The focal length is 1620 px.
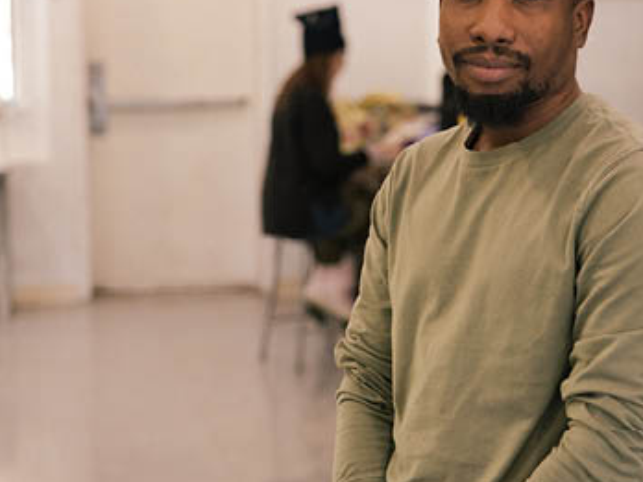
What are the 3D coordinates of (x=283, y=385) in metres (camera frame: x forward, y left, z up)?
(7.26, 0.17, -0.65)

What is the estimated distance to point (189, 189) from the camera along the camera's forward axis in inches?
378

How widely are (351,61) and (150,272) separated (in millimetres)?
1725

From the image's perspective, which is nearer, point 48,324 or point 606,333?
point 606,333

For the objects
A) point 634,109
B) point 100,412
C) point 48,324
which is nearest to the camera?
point 634,109

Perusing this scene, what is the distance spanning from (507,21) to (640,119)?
3.92m

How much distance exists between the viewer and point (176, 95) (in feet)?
31.3

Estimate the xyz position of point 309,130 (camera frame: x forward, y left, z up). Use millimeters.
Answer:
(7120, 52, 486)

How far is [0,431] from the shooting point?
6.54 metres

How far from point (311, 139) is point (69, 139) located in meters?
2.49

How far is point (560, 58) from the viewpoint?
1.78m

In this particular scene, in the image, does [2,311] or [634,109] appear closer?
[634,109]

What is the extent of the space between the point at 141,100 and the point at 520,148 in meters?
7.81

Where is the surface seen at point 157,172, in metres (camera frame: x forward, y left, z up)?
(9.57, 0.96, 0.40)

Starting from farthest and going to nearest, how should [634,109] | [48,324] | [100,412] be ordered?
1. [48,324]
2. [100,412]
3. [634,109]

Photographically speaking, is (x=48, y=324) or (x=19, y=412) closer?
(x=19, y=412)

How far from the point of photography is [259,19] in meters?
9.27

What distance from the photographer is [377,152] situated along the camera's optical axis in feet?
24.6

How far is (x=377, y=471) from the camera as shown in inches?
78.0

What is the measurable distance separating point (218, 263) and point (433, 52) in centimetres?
181

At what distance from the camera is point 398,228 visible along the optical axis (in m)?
1.96

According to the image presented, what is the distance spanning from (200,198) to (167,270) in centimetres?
47

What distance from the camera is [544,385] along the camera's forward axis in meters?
1.75
